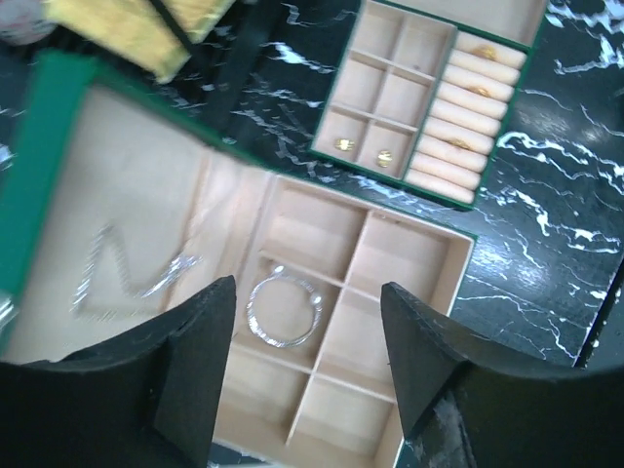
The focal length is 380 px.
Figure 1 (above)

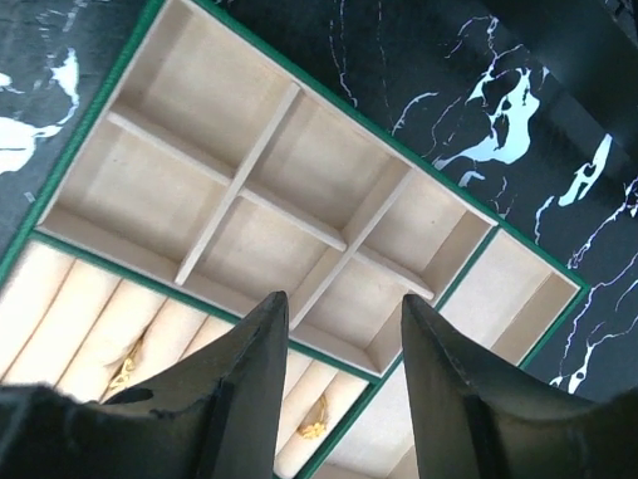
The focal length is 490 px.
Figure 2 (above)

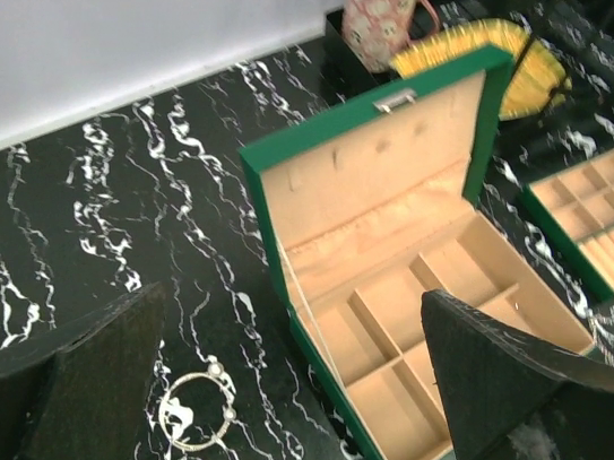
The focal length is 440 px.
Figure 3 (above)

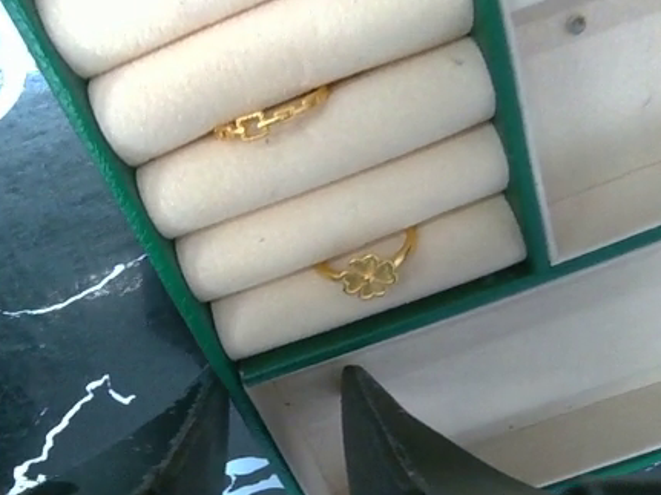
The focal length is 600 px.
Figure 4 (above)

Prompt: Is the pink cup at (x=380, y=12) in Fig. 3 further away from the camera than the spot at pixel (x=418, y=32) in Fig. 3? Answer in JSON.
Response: {"answer": false}

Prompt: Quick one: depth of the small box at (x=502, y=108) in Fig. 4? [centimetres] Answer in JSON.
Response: {"answer_cm": 10.6}

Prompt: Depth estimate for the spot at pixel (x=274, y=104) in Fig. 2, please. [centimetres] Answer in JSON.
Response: {"answer_cm": 17.9}

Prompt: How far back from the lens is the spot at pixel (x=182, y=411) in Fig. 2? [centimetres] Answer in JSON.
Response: {"answer_cm": 6.5}

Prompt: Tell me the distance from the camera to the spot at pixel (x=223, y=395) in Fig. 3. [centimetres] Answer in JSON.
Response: {"answer_cm": 42.5}

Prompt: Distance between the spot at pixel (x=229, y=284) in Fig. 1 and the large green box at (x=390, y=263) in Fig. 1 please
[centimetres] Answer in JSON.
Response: {"answer_cm": 24.1}

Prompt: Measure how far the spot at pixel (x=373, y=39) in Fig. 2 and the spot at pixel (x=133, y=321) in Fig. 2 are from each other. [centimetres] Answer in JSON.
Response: {"answer_cm": 13.4}

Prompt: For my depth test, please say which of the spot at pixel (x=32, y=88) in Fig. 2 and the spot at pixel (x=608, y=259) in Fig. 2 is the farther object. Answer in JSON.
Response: {"answer": "spot at pixel (x=608, y=259) in Fig. 2"}

